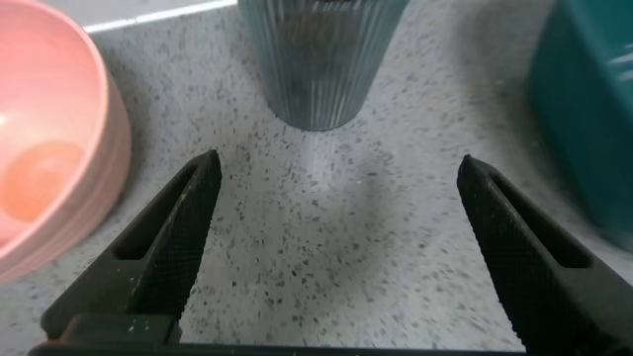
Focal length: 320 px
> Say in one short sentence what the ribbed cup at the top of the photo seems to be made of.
It seems to be made of translucent plastic.
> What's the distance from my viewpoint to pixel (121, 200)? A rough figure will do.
~20cm.
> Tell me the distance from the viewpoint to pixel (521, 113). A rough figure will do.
~22cm.
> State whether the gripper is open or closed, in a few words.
The gripper is open.
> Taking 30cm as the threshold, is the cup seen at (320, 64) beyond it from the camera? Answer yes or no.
No.
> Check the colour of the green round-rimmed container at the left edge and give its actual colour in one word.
Pink
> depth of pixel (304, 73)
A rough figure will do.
~16cm.
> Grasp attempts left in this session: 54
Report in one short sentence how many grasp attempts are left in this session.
There are 54 grasp attempts left in this session.
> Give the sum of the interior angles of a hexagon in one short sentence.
The interior angles of a hexagon add up to 720 degrees.
